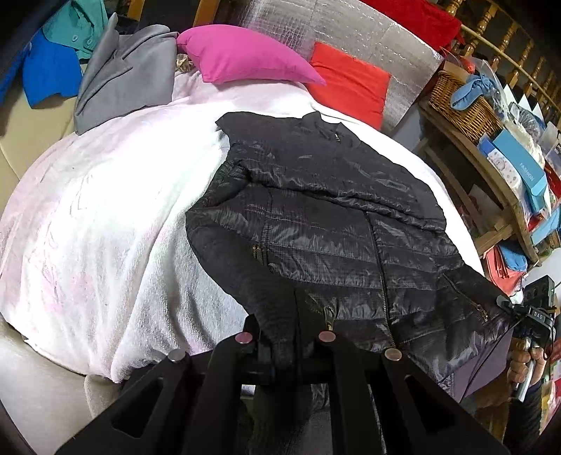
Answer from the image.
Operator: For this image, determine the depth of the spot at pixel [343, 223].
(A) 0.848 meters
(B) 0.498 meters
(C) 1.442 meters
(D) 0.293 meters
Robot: (D)
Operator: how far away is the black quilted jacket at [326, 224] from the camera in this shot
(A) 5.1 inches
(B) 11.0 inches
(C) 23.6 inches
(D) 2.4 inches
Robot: (B)
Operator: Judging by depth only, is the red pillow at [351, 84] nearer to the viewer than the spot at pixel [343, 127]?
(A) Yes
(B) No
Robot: (B)
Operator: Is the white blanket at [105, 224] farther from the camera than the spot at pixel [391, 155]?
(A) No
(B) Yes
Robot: (A)
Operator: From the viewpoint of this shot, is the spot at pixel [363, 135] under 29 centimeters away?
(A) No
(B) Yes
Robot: (A)
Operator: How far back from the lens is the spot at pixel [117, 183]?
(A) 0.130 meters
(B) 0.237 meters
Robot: (B)
